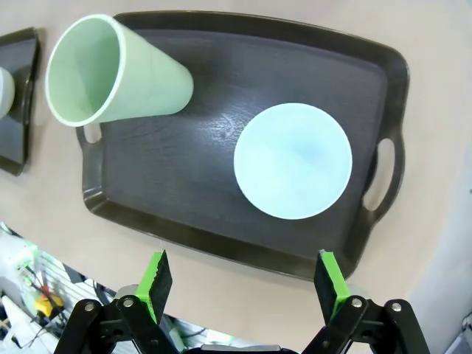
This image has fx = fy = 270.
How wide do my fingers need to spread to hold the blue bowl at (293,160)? 11.4 cm
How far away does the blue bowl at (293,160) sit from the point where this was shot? 25.2 cm
